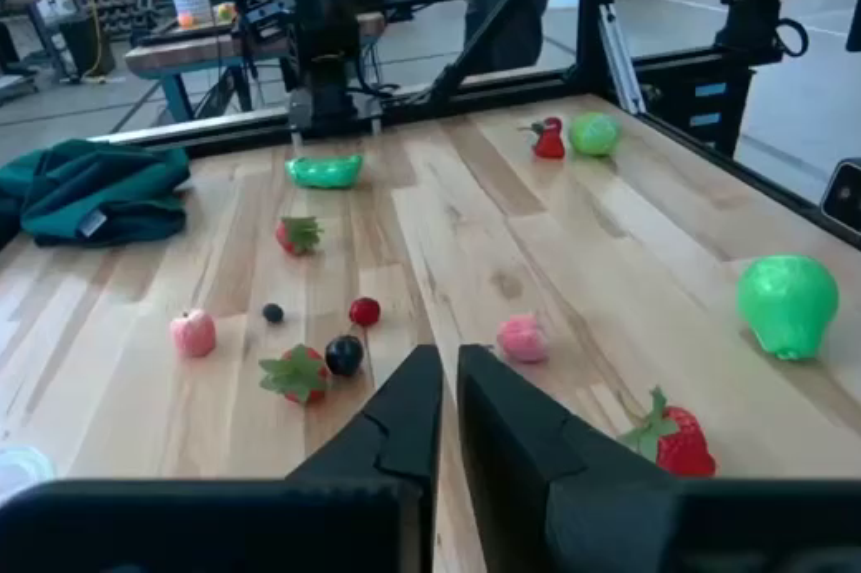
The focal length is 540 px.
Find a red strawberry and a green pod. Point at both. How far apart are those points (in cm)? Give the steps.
Red strawberry: at (298, 231), depth ~ 47.6 cm
Green pod: at (313, 173), depth ~ 59.3 cm
Gap across the image ~ 7.5 cm
Depth gap = 59.3 - 47.6 = 11.7 cm
Distance = sqrt(gap across the image**2 + depth gap**2) = sqrt(7.5**2 + 11.7**2) = 13.9 cm
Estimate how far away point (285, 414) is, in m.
0.324
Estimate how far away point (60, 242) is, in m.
0.566
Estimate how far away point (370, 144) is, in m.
0.709
